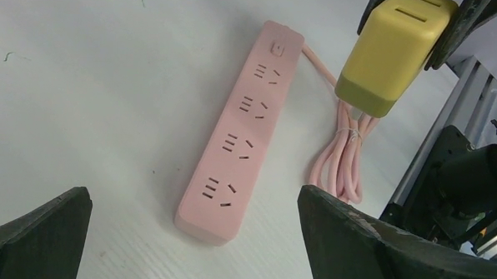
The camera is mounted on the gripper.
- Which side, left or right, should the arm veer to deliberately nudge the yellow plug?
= right
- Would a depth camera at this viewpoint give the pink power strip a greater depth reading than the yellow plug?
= yes
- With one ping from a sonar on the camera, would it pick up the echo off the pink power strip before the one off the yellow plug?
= no
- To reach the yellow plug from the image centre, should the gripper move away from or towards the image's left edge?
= away from
